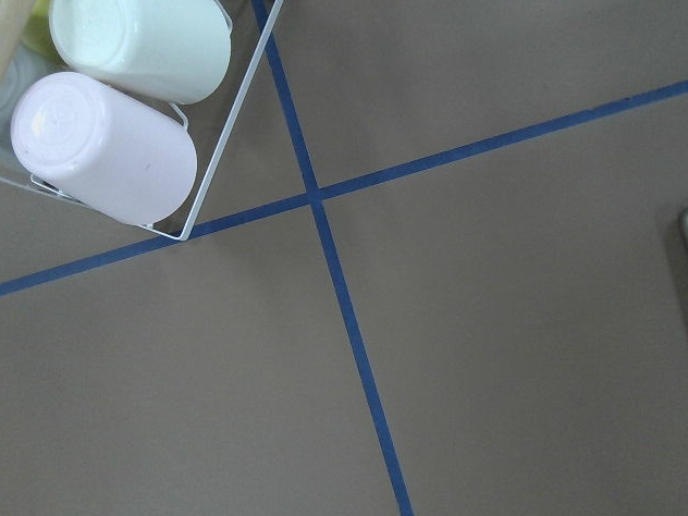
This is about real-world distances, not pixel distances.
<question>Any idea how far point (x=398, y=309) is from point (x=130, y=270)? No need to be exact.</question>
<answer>Roughly 22 centimeters.</answer>
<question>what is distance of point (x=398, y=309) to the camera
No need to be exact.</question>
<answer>Roughly 41 centimeters.</answer>
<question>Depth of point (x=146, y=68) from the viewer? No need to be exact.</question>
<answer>Roughly 28 centimeters.</answer>
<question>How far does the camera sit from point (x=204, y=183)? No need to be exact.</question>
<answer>Roughly 41 centimeters.</answer>
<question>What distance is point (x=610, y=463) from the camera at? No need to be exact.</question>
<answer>Roughly 40 centimeters.</answer>
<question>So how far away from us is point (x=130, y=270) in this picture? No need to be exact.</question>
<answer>Roughly 42 centimeters.</answer>
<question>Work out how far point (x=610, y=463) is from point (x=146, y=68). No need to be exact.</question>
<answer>Roughly 43 centimeters.</answer>
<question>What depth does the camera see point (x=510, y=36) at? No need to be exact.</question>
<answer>Roughly 42 centimeters.</answer>
